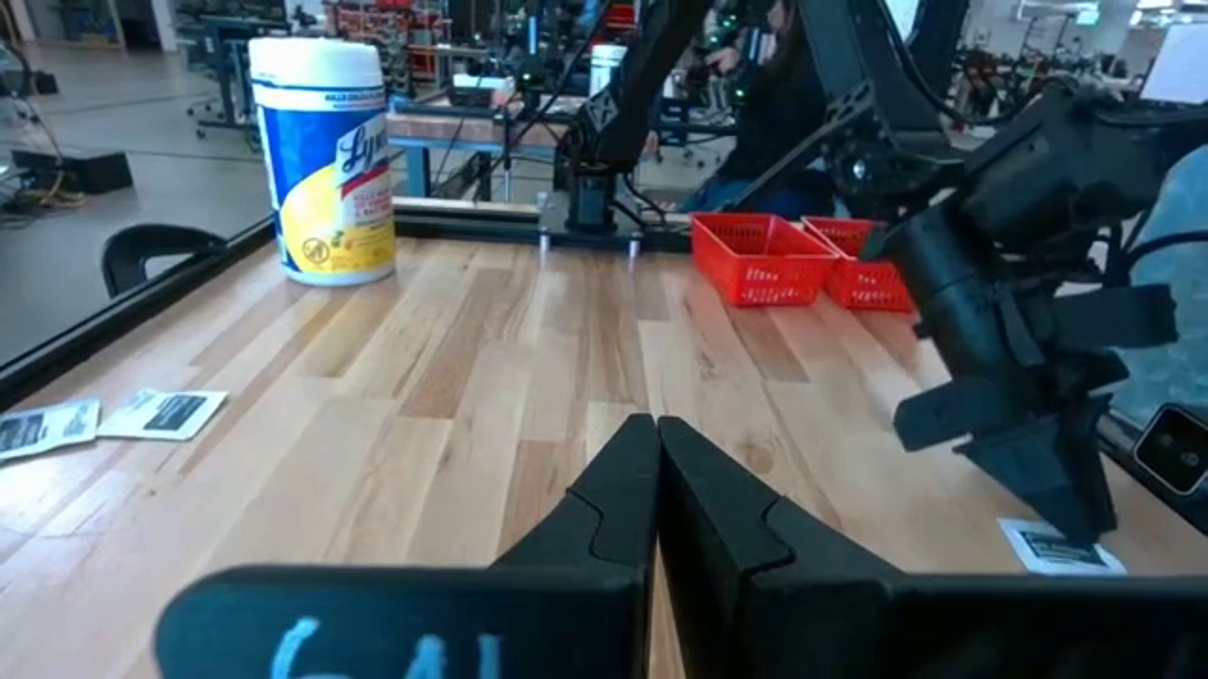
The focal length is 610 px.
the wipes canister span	0.210 m
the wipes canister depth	0.501 m
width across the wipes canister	0.105 m
